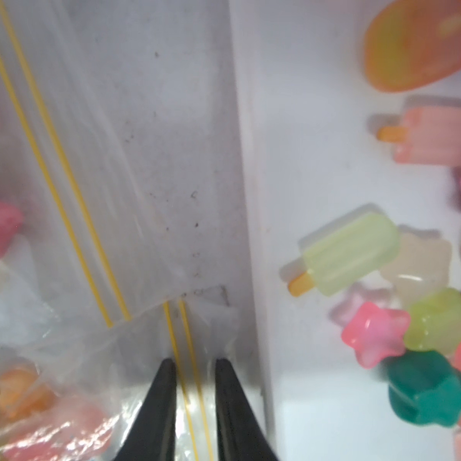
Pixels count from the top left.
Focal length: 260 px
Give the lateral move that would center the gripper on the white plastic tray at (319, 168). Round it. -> It comes to 3 cm to the right.
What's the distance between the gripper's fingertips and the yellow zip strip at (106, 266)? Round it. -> Distance is 5 cm.
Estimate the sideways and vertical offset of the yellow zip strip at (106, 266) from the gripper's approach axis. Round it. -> Go 3 cm to the left and 4 cm up.
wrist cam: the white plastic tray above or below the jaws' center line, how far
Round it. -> Shift 7 cm up to line up.
